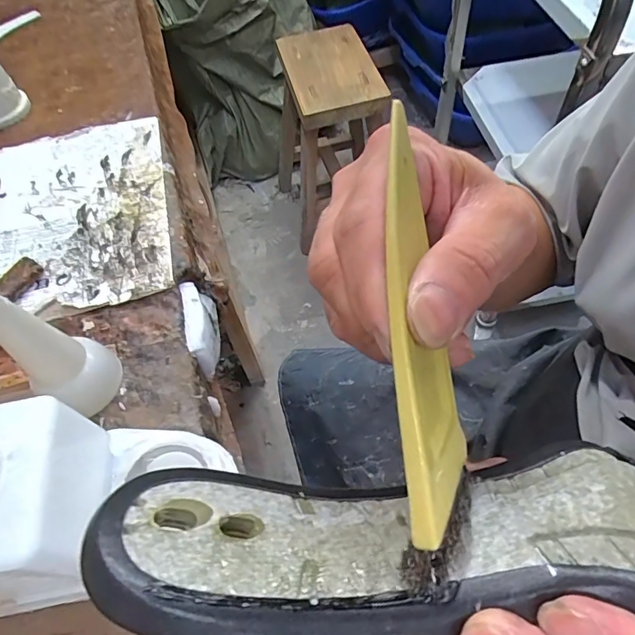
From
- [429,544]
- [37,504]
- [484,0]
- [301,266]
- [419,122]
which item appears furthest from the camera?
[419,122]

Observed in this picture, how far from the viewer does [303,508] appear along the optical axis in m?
0.15

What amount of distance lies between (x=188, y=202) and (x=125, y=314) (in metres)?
0.23

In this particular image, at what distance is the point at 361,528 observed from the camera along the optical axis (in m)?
0.14

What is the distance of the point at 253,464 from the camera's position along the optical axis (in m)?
1.07

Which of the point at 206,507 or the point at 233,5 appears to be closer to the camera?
the point at 206,507

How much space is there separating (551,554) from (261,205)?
142.0 centimetres

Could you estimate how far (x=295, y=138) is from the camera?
136.4cm

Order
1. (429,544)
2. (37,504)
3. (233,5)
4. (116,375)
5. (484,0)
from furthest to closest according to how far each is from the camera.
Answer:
(233,5) > (484,0) > (116,375) > (37,504) > (429,544)

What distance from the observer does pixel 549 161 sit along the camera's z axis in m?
0.33

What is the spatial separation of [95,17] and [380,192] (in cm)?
91.3

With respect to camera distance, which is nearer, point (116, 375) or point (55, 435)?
point (55, 435)

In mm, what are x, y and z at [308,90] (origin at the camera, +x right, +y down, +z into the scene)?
(-20, -491, 1038)

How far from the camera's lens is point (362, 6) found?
4.869 feet

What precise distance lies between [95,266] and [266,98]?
3.455 feet

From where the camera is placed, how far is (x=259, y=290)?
1.32 metres

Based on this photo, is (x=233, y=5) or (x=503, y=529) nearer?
(x=503, y=529)

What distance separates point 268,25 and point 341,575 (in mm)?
1396

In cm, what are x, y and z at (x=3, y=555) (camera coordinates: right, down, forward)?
(-16.4, 12.4, 25.0)

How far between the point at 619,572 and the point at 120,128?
26.36 inches

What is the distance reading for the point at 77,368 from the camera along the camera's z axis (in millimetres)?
391

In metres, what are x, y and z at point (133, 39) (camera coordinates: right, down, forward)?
(-0.292, -0.441, 0.761)

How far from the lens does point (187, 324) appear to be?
1.510 ft
